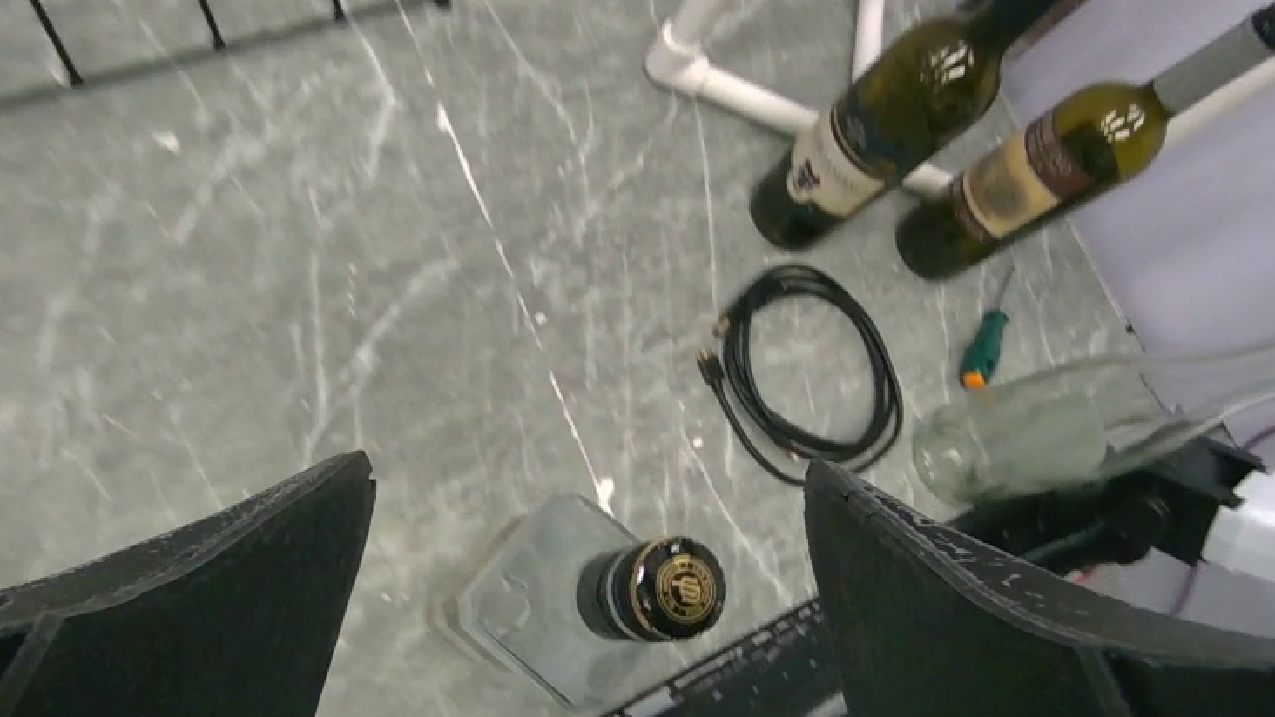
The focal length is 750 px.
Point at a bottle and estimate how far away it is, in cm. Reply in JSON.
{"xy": [1087, 147], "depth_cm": 51.1}
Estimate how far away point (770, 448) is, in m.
0.560
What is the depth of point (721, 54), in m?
0.663
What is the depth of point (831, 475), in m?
0.135
